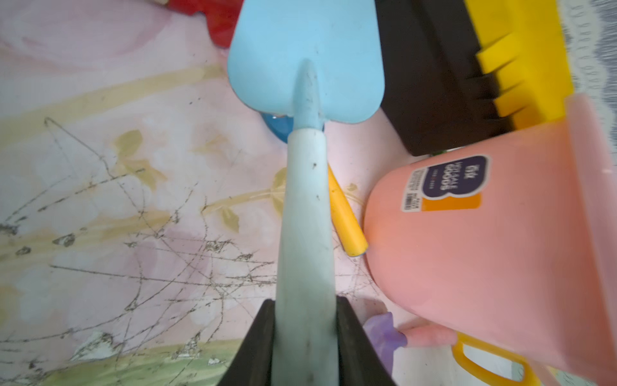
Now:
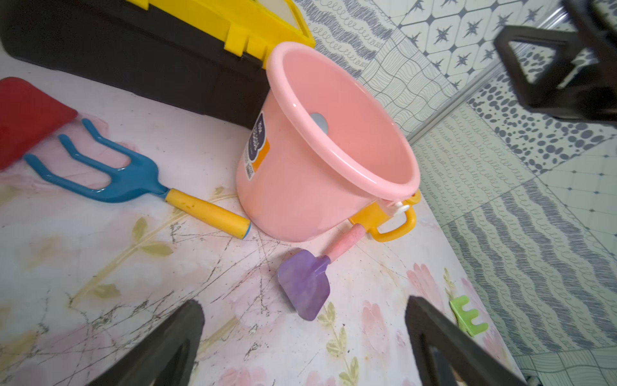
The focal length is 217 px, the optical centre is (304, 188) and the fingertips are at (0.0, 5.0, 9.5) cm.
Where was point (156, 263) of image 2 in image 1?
[274, 223]
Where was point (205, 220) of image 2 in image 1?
[332, 212]
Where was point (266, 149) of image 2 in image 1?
[469, 203]
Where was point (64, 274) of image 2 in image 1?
[213, 177]
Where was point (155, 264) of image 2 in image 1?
[274, 222]
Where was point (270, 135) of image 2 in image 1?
[490, 195]
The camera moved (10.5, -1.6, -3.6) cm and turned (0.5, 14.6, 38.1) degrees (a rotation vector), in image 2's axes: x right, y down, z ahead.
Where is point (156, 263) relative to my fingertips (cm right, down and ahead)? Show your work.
Same point in image 1: (274, 223)
Lens distortion: small
With the camera's turn undone = (274, 223) rotated by (-0.5, -14.6, -38.1) degrees = (250, 257)
Parallax in x = 250 - 156 = 94 px
Pixels from centre = 250 - 304 = -54 px
Depth = (focal length * move right - pixels from centre * move ahead) / parallax = (217 * 10.5 - (-54) * (-3.6)) / 94 = (2278.5 - 194.4) / 94 = 2084.1 / 94 = 22.2 cm
Right of the camera ≈ -15.2 cm
Down from the camera ≈ 7.3 cm
Offset = (right, down, depth) - fingertips = (-15.2, 7.3, 22.2) - (0.0, 5.0, 9.5) = (-15.2, 2.3, 12.7) cm
Between the fingers? no
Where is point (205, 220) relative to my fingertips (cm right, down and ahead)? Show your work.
Same point in image 1: (332, 212)
Lens distortion: small
With the camera's turn undone = (332, 212) rotated by (-0.5, -14.6, -38.1) degrees = (290, 209)
Parallax in x = 290 - 205 = 85 px
Pixels from centre = 290 - 304 = -14 px
Depth = (focal length * move right - pixels from centre * move ahead) / parallax = (217 * 10.5 - (-14) * (-3.6)) / 85 = (2278.5 - 50.4) / 85 = 2228.1 / 85 = 26.2 cm
Right of the camera ≈ -11.9 cm
Down from the camera ≈ 3.6 cm
Offset = (right, down, depth) - fingertips = (-11.9, 3.6, 26.2) - (0.0, 5.0, 9.5) = (-11.9, -1.4, 16.7) cm
Between the fingers? no
